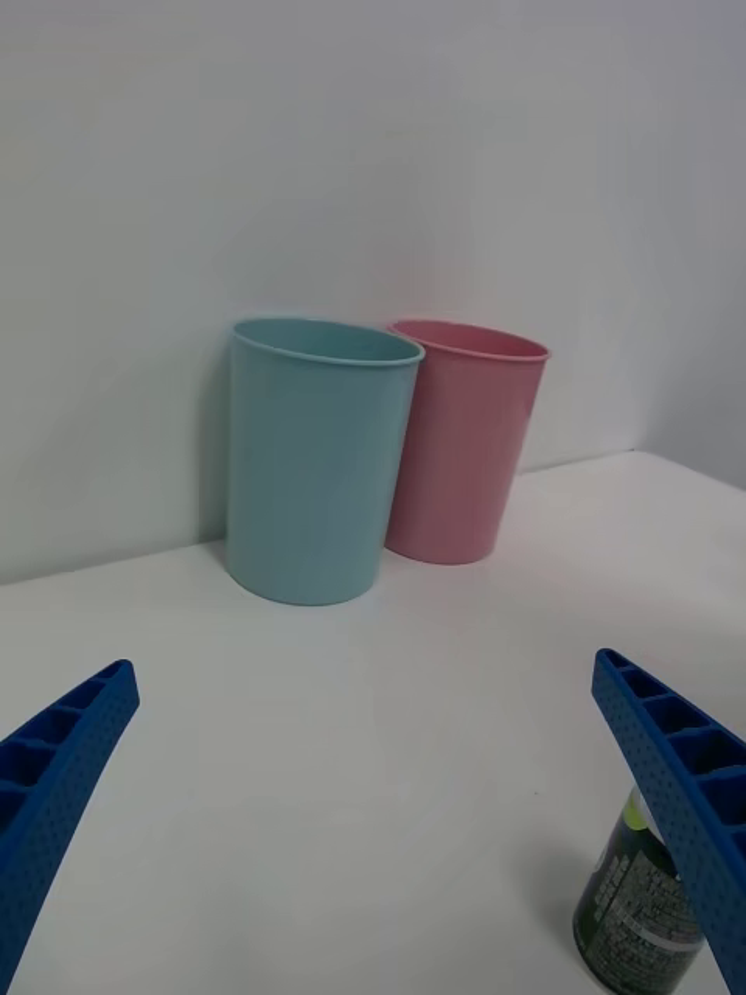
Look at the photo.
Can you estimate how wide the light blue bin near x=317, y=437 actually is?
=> approx. 143 millimeters
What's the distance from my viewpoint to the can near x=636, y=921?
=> approx. 274 millimeters
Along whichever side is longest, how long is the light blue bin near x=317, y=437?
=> approx. 265 millimeters
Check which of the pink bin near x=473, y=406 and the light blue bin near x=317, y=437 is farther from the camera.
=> the pink bin
